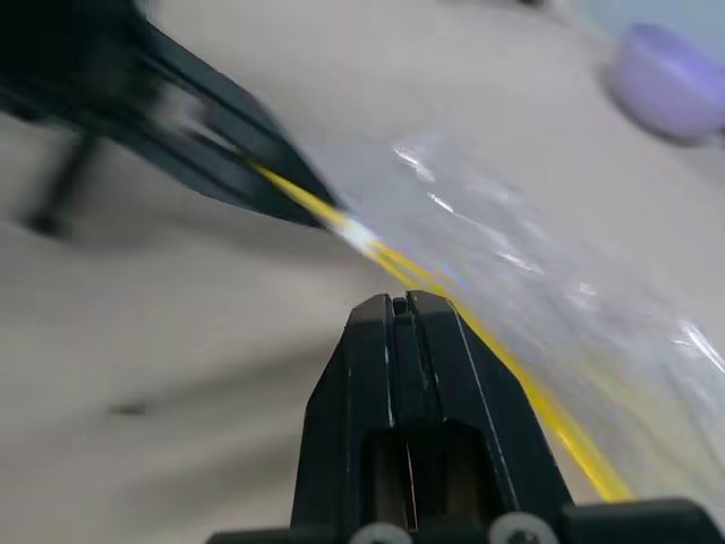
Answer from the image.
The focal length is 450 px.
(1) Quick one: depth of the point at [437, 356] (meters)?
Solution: Roughly 0.070 m.
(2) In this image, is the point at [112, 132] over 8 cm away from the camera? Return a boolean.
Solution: True
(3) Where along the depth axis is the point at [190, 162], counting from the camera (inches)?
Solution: I'd say 5.6 in.
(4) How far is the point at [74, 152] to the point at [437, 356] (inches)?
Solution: They're about 5.4 in apart.
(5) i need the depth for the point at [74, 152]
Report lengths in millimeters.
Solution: The point at [74, 152] sits about 143 mm away.
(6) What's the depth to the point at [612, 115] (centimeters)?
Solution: About 39.5 cm from the camera.
